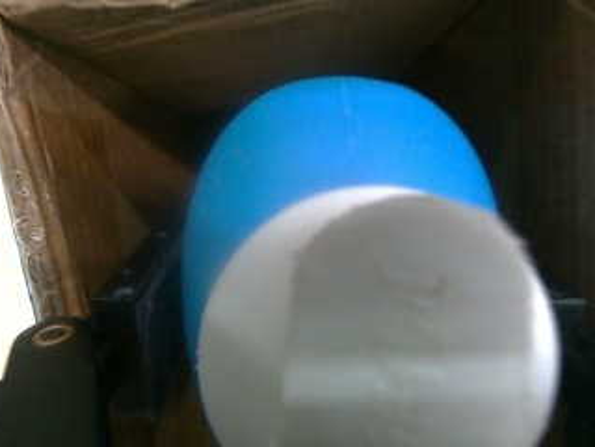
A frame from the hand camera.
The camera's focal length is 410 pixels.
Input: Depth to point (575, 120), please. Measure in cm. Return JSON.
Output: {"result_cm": 7.2}
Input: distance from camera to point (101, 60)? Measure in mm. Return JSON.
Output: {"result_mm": 83}
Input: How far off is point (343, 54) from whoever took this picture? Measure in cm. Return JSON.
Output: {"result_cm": 11.0}
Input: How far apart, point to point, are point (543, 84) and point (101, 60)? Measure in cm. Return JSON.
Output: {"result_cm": 8.9}
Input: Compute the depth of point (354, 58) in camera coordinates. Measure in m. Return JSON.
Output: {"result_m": 0.115}
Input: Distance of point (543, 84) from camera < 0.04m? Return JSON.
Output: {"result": false}
